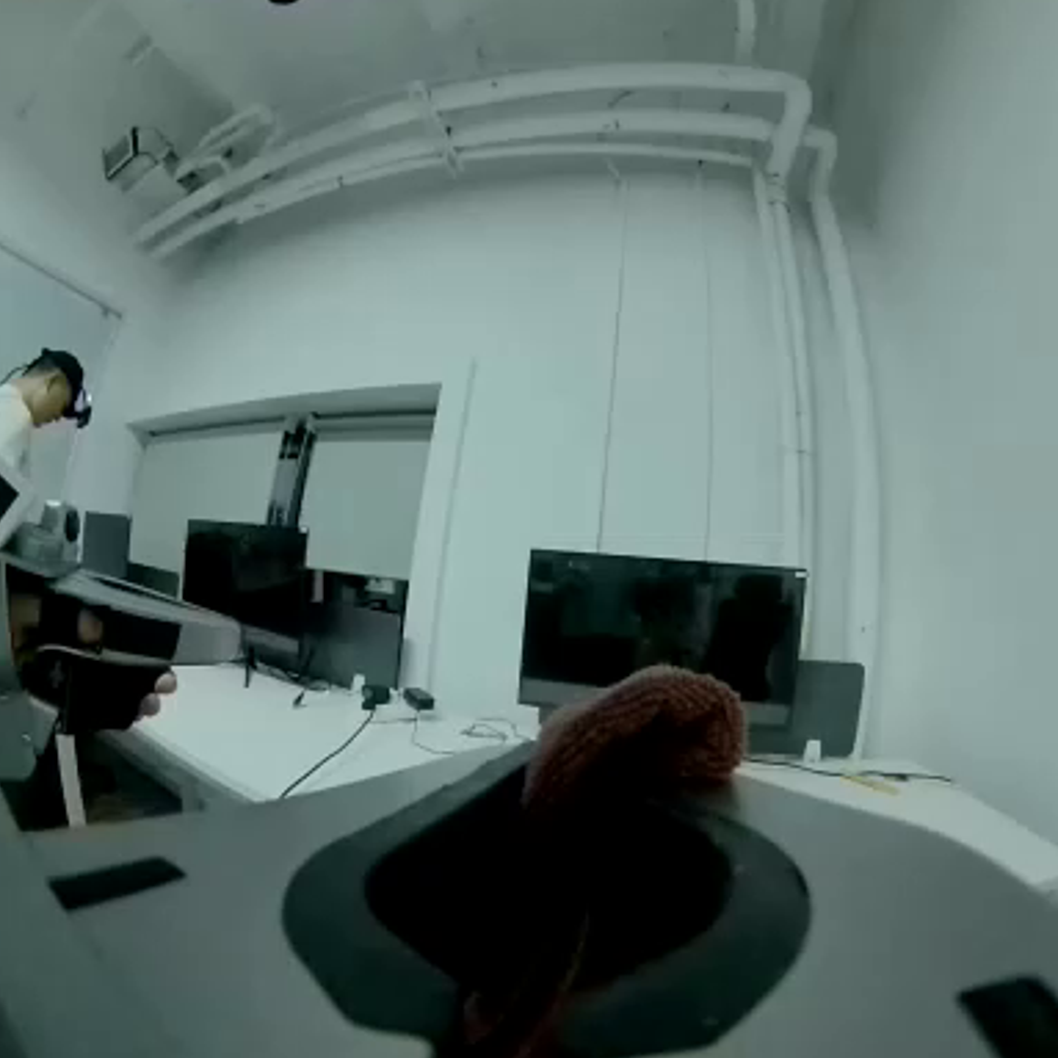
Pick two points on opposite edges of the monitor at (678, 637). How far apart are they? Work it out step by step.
Actual span ≈ 60.6 cm
Edge pixels: (526, 624), (799, 648)
Span in the image = √((799 - 526)² + (648 - 624)²) = 274 px
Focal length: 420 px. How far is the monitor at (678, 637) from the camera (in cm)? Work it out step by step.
Depth = focal length × actual span / span in the image = 420 × 60.6 / 274 = 92.9 cm
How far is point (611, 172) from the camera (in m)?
1.392
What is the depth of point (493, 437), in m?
1.288
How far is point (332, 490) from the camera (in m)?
1.564
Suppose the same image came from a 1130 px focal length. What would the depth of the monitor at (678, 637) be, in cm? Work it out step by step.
Depth = focal length × actual span / span in the image = 1130 × 60.6 / 274 = 249.9 cm
